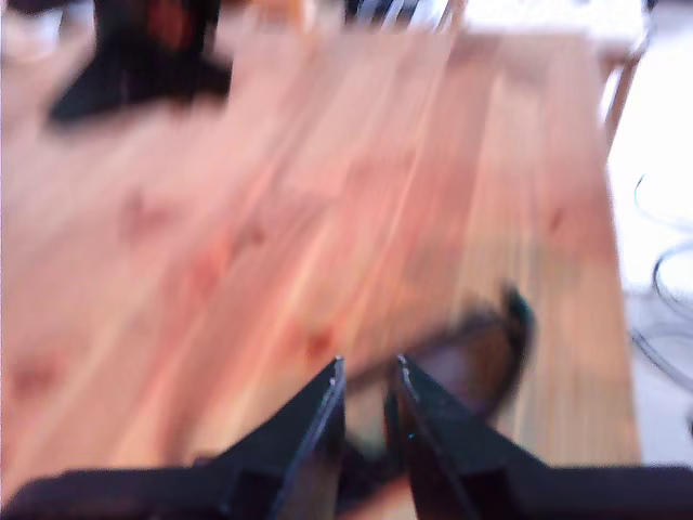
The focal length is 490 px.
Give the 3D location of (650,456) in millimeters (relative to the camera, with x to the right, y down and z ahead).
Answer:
(555, 357, 920)

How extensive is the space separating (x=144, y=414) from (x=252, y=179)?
0.189m

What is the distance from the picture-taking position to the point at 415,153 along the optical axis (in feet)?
1.215

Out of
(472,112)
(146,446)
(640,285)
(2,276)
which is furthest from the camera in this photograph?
(640,285)

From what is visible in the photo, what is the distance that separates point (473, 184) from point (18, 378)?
296 millimetres

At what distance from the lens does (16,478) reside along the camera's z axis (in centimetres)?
22.4

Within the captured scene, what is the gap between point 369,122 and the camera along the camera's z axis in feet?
1.334

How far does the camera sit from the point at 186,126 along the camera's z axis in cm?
43.3

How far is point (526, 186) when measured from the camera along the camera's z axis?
0.330m

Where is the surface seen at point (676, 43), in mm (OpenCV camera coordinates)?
(1325, -913, 2010)

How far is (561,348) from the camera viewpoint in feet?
0.795

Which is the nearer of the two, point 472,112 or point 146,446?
point 146,446

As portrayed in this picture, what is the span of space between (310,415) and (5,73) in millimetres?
657

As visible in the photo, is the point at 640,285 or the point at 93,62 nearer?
the point at 93,62

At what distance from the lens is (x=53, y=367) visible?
26.5cm

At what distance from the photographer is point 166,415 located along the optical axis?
238 mm

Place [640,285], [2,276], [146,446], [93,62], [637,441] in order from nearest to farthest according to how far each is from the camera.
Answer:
[93,62] < [637,441] < [146,446] < [2,276] < [640,285]

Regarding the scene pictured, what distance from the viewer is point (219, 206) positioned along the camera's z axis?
0.349 meters

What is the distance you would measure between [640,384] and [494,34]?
2.763ft

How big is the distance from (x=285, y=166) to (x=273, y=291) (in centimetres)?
12.8

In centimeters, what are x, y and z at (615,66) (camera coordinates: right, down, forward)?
(56.1, -42.7, 105.5)

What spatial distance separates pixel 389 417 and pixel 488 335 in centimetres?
6.8

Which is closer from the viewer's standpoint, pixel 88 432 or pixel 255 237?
pixel 88 432
